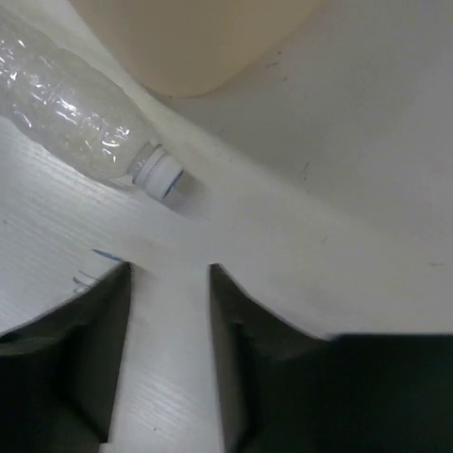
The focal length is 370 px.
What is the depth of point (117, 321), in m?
0.12
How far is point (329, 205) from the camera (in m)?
0.28
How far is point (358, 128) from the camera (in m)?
0.28
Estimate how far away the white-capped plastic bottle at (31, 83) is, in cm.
28.9
